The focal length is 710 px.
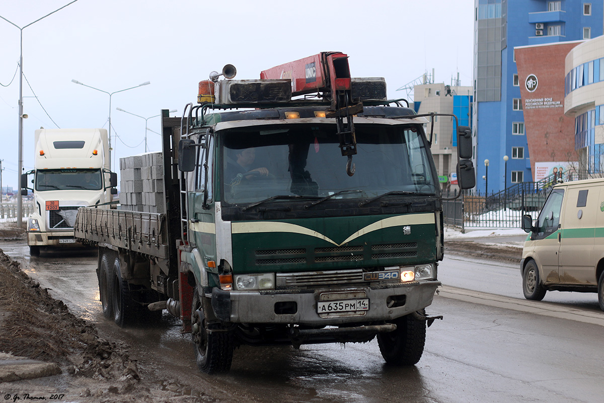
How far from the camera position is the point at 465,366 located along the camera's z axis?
728 cm

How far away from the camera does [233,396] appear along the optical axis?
243 inches

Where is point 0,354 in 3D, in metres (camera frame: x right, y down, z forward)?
(-2.80, 1.42, 6.61)

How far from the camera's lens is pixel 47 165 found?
74.0ft

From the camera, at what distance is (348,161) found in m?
6.46

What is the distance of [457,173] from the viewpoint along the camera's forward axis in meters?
6.95

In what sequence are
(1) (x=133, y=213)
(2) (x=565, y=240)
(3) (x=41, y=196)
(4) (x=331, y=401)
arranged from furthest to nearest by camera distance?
1. (3) (x=41, y=196)
2. (2) (x=565, y=240)
3. (1) (x=133, y=213)
4. (4) (x=331, y=401)

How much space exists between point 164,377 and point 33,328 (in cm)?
213

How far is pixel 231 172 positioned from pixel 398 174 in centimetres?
157

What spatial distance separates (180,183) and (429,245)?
9.66ft

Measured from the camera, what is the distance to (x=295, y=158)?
6.56 meters

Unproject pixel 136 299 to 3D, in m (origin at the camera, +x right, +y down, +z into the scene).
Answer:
(-2.41, 1.42, 10.37)

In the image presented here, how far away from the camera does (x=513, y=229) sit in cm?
3244

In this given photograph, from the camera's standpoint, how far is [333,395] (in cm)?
630

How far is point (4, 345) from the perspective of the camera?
7.18 metres

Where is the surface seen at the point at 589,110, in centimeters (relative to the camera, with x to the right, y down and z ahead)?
(2269, -718, 5634)

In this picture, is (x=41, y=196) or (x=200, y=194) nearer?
(x=200, y=194)

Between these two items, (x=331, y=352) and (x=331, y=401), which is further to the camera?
(x=331, y=352)

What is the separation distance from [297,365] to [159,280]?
2427 millimetres

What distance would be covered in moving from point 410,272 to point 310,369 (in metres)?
1.60

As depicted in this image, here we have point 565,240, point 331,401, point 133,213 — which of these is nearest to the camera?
point 331,401

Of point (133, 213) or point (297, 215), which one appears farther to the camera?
point (133, 213)

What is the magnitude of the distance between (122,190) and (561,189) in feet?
24.2
